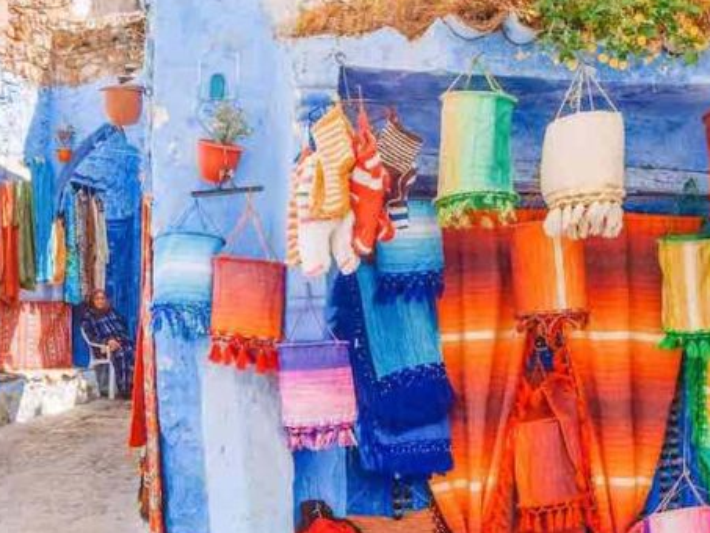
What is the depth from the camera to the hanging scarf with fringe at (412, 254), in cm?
448.4
